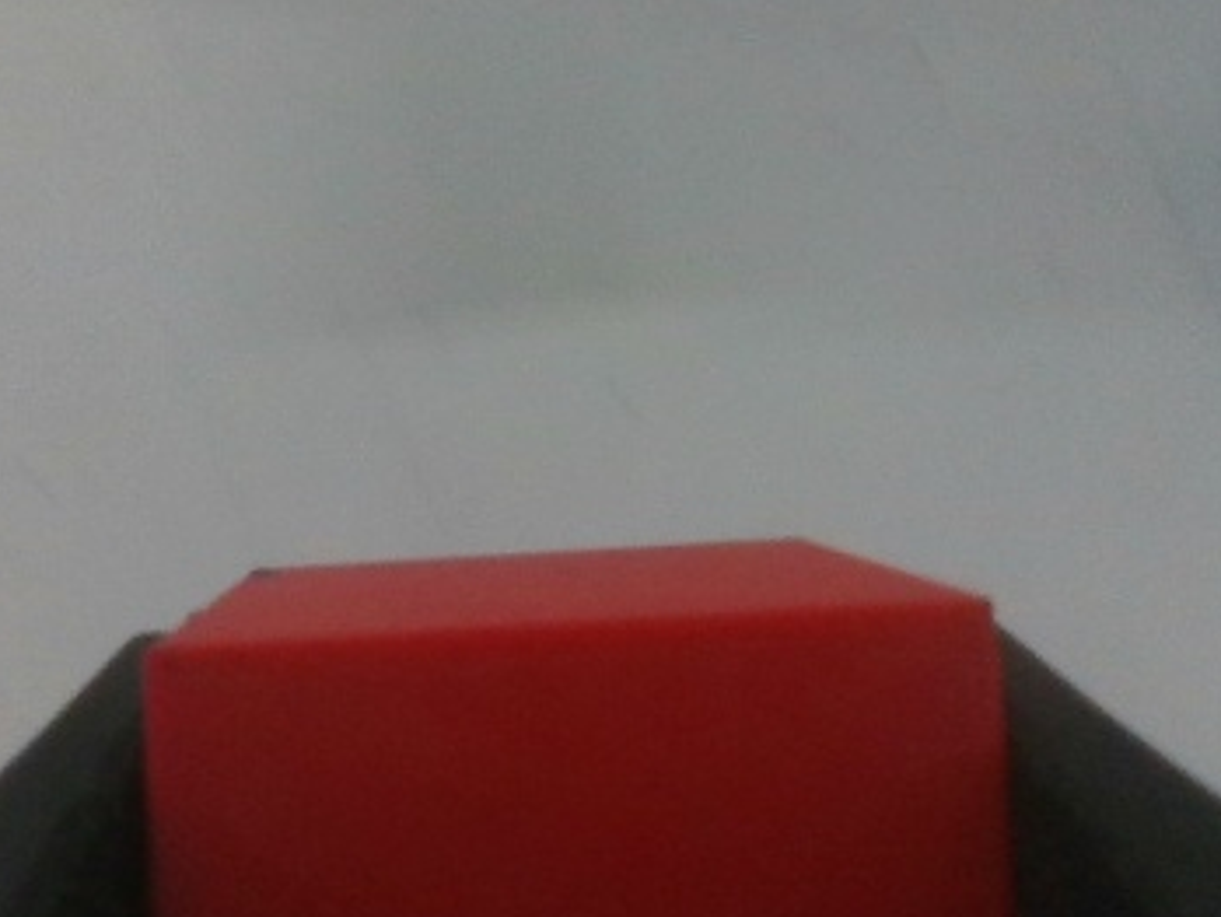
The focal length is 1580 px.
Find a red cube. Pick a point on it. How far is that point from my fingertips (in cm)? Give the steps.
Where the fingertips would meet: pixel (566, 752), depth ≈ 11.9 cm
Red cube: pixel (603, 757), depth ≈ 9.6 cm
Ahead = object depth − fingertip depth = 9.6 − 11.9 = -2.3 cm
Right of the fingertips ≈ 0.1 cm
Down from the fingertips ≈ -0.6 cm
Straight-line distance = √(ahead² + right² + down²) = √((-2.3)² + 0.1² + (-0.6)²) = 2.4 cm
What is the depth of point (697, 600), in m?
0.100
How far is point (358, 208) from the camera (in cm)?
23.3
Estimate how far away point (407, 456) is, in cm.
22.9
